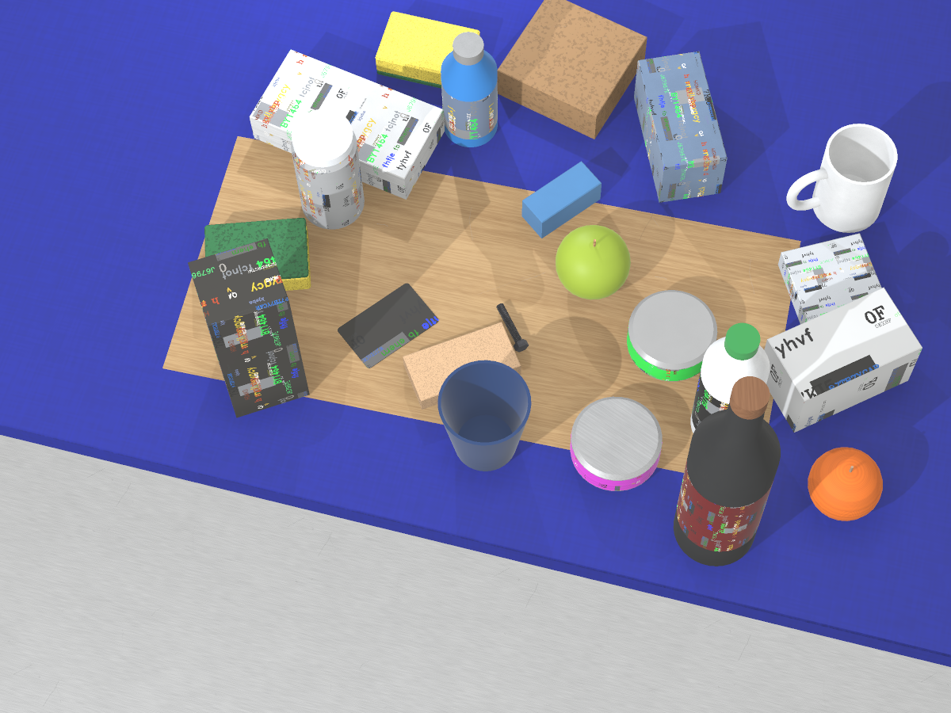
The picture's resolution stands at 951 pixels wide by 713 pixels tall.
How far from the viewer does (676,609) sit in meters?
2.656

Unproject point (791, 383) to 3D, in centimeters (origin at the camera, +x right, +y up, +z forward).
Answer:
(29.1, -2.4, 180.1)

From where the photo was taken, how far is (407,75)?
2.021 meters

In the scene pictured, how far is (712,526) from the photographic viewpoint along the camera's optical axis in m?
1.710

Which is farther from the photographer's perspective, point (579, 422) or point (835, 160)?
point (835, 160)

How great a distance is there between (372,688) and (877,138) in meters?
1.108

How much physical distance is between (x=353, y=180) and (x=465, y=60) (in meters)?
0.158

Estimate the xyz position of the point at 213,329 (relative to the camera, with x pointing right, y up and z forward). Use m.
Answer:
(-0.228, 0.024, 1.698)

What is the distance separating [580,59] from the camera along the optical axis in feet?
6.520

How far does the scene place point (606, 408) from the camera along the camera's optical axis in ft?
6.001

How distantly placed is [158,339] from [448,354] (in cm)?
28.6

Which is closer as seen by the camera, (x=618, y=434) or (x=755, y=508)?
(x=755, y=508)

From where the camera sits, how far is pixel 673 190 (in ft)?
6.384

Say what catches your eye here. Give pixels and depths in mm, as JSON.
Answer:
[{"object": "block", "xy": [561, 200], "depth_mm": 1928}, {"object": "can", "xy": [616, 444], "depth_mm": 1813}]

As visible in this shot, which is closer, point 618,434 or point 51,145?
point 618,434

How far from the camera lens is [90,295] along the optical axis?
1929 mm

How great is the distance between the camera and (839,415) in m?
1.861

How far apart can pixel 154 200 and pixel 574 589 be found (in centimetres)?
96.1
